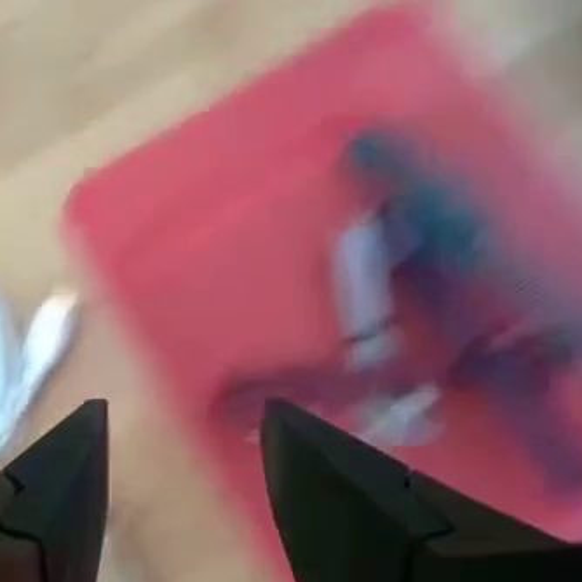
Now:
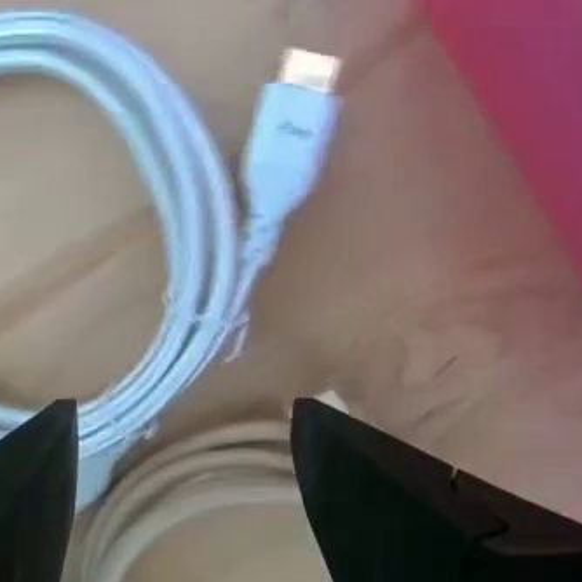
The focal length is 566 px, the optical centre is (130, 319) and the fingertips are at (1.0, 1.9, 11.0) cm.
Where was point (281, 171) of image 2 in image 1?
[41, 350]
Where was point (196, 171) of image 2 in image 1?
out of view
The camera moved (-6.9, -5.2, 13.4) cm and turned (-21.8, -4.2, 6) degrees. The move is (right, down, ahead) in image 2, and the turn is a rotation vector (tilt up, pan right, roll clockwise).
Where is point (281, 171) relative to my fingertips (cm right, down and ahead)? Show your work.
Match in image 1: (41, 350)
Lens distortion: small
Corrected for the turn = (41, 350) rotated by (21.8, 4.2, -6) degrees = (72, 136)
Parallax in x = 72 - 281 = -209 px
Pixels from centre = 72 - 130 = -58 px
Depth = (focal length * move right - pixels from centre * move ahead) / parallax = (566 * (-6.9) - (-58) * 13.4) / (-209) = (-3905.4 - (-777.2)) / (-209) = -3128.2 / (-209) = 15.0 cm
Right of the camera = (x - centre x) * depth / focal length = (281 - 130) * 15.0 / 566 = 4.0 cm
Down from the camera = (y - centre y) * depth / focal length = (171 - 319) * 15.0 / 566 = -3.9 cm
Offset = (right, down, depth) - fingertips = (4.0, -3.9, 15.0) - (1.0, 1.9, 11.0) = (3.0, -5.8, 4.0) cm
Between the fingers? no
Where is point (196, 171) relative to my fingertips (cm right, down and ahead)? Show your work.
Match in image 1: out of view, so can't triangulate
Estimated depth: about 15.5 cm
Right of the camera = (x - centre x) * depth / focal length = (196 - 130) * 15.5 / 566 = 1.8 cm
Down from the camera = (y - centre y) * depth / focal length = (171 - 319) * 15.5 / 566 = -4.1 cm
Offset = (right, down, depth) - fingertips = (1.8, -4.1, 15.5) - (1.0, 1.9, 11.0) = (0.8, -6.0, 4.5) cm
Between the fingers? no
